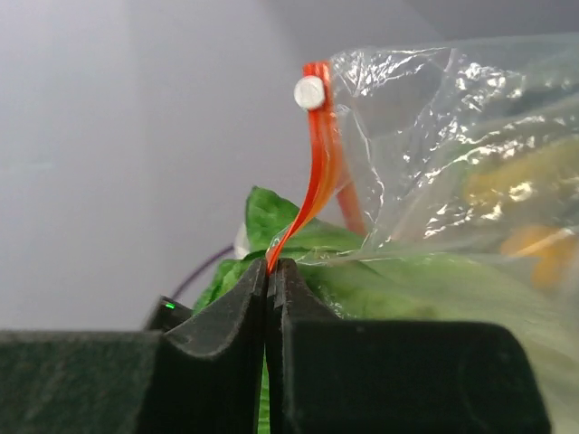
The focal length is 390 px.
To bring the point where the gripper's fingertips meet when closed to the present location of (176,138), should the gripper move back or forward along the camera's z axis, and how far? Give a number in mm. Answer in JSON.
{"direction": "forward", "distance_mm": 518}

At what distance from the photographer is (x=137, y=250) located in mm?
661

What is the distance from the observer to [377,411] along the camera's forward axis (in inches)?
1.17

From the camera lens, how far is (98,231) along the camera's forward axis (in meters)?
0.647

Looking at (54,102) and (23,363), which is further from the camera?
(54,102)

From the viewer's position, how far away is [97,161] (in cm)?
64.3

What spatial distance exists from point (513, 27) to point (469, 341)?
81.7 cm

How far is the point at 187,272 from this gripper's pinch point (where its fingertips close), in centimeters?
56.4

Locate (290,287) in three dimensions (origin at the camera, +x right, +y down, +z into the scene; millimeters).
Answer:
(0, 20, 113)

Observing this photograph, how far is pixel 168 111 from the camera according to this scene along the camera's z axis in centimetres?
66.3

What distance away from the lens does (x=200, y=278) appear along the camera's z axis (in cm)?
68.3

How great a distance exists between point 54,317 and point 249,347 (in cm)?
67.3

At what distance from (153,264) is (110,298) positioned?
89 mm

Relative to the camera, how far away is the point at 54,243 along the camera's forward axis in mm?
632

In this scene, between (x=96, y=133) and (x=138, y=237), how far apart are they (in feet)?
0.601

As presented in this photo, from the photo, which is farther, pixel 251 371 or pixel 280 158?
pixel 280 158

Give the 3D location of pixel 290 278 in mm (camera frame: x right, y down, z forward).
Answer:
(0, 19, 121)

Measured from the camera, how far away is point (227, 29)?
0.677 metres

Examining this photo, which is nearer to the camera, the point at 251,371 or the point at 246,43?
the point at 251,371

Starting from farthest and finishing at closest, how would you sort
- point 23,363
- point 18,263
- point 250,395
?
1. point 18,263
2. point 250,395
3. point 23,363

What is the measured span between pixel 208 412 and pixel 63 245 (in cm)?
67.9

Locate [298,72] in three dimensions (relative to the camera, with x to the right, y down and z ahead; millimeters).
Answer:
(17, -259, 706)

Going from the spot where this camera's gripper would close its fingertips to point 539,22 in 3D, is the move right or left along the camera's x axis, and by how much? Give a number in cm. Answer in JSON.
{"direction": "right", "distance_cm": 42.0}

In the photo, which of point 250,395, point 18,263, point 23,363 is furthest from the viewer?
point 18,263

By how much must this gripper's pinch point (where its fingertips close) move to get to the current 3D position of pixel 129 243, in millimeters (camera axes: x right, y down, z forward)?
(-260, 26, 509)

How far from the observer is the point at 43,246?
0.628 meters

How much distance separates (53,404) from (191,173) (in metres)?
0.668
